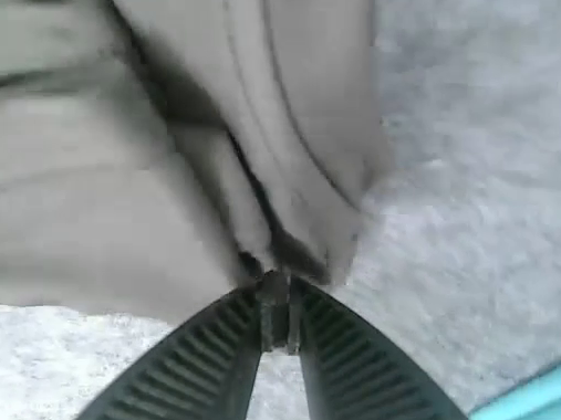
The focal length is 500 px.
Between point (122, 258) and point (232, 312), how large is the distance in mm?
49

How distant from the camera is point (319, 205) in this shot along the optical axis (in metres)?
0.134

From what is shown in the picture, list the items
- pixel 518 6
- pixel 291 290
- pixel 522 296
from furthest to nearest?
pixel 522 296 > pixel 291 290 > pixel 518 6

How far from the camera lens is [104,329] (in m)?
0.183

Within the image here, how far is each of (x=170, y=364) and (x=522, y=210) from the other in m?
0.101

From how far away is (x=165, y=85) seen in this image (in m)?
0.128

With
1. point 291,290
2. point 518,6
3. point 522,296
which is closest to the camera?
point 518,6

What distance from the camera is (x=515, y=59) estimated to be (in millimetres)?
114

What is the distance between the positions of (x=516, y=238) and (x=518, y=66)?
50mm

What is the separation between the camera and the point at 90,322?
0.598 feet

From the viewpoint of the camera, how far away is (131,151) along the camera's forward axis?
13.1 centimetres

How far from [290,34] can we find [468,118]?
0.163 ft

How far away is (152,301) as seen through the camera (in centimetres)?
15.7

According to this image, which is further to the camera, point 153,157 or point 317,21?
point 153,157

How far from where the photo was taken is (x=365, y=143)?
12.5 centimetres

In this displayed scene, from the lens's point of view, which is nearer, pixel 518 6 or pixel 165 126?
pixel 518 6

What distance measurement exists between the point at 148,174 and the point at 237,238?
1.16 inches

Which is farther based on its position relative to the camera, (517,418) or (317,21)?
(517,418)

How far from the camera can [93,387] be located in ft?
0.658

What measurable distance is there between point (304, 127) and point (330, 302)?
44 mm

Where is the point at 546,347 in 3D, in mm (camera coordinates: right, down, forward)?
(88, 46, 161)

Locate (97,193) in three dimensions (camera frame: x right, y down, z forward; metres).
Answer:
(-0.050, -0.004, 0.141)

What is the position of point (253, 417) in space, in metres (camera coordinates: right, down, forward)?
(-0.010, 0.081, 0.197)
